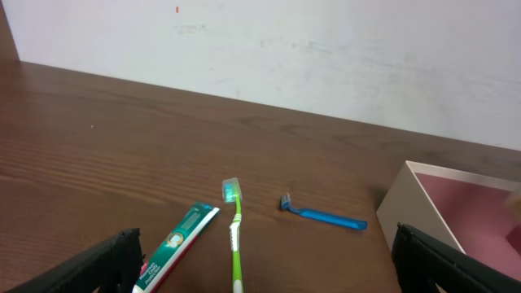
Does the right half of the photo contain more or less of the toothpaste tube than the left half?
less
If this photo were printed on thin paper and viewed from the back against a light, which side would the toothpaste tube be on, left or right?
right
